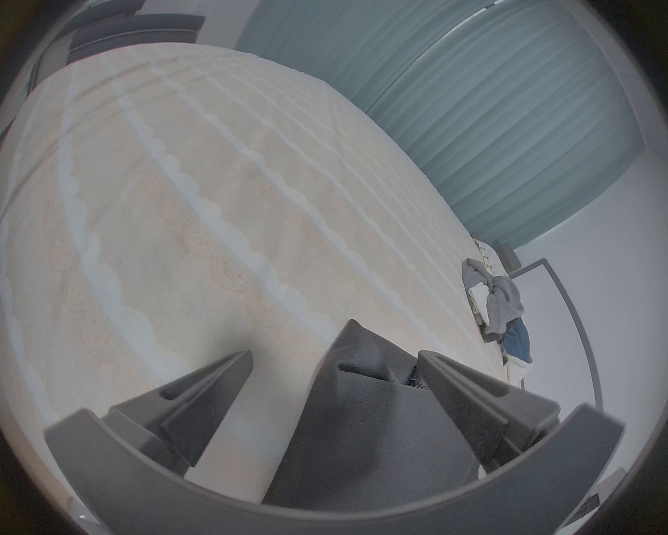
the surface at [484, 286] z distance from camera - 0.37m.
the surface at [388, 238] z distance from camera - 0.23m.
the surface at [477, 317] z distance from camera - 0.35m.
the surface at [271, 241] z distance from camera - 0.13m.
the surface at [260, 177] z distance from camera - 0.15m.
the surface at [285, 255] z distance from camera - 0.13m.
